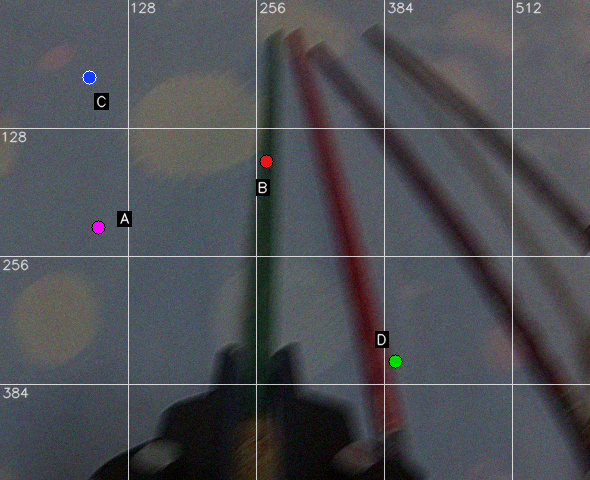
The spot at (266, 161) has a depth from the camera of 20.1 centimetres.
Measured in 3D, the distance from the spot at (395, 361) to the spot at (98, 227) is 11.9 centimetres.
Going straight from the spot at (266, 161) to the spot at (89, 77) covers 9.9 centimetres.
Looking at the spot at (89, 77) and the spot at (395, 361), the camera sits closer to the spot at (395, 361).
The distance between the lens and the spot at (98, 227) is 17.6 centimetres.
